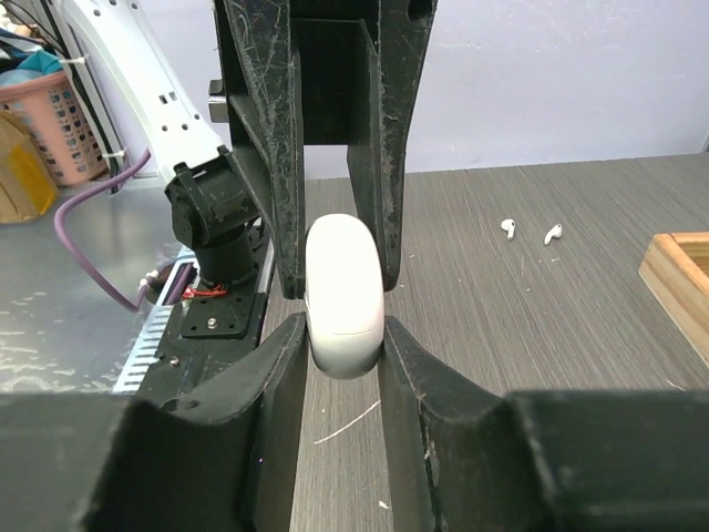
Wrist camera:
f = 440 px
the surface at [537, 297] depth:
45.9 centimeters
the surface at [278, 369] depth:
9.5 centimeters
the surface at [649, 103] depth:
68.5 centimeters
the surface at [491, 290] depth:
47.3 centimeters
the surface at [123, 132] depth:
71.1 centimeters
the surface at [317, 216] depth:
61.7 centimeters
